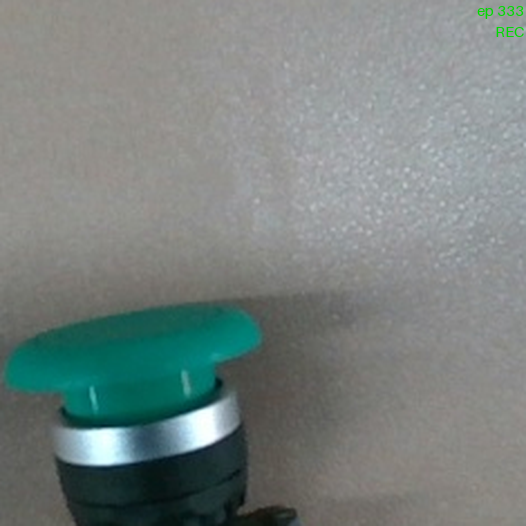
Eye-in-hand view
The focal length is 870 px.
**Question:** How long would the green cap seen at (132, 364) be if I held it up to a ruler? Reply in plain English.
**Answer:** Estimated 3.6 cm.

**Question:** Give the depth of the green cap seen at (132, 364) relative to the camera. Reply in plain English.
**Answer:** That's 12.2 cm.

